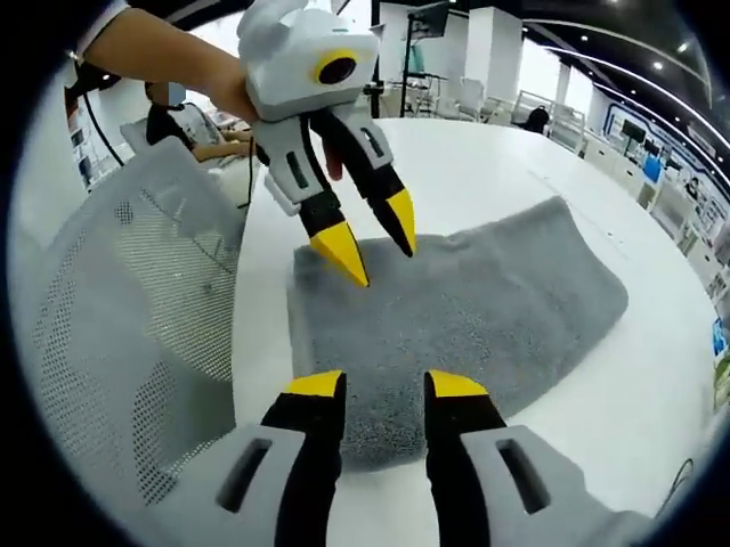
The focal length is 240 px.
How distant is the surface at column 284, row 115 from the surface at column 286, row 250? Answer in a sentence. The actual distance between the surface at column 286, row 250 and the surface at column 284, row 115 is close to 15.4cm.
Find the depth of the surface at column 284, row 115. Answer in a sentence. From the lens, the surface at column 284, row 115 is about 12.7cm away.
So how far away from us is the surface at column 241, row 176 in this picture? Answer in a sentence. Looking through the camera, the surface at column 241, row 176 is about 72.3cm away.
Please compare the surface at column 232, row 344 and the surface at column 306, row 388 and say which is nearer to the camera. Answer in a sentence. Between the surface at column 306, row 388 and the surface at column 232, row 344, the nearer to the camera turns out to be the surface at column 306, row 388.
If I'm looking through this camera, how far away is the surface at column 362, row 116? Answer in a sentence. Along the camera's viewing axis, the surface at column 362, row 116 is 16.3cm out.
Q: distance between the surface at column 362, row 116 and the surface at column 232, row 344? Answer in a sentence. The Euclidean distance from the surface at column 362, row 116 to the surface at column 232, row 344 measures 21.8cm.
